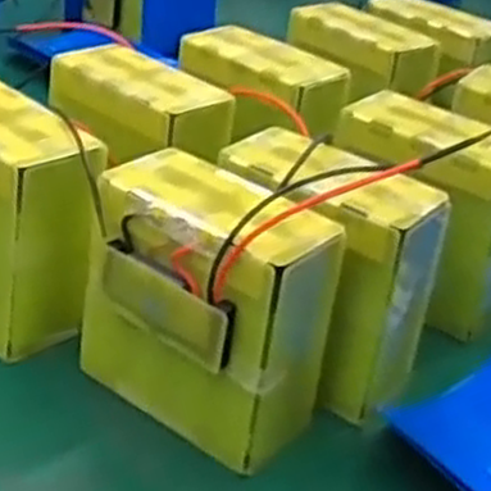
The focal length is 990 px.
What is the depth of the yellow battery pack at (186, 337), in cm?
60.8
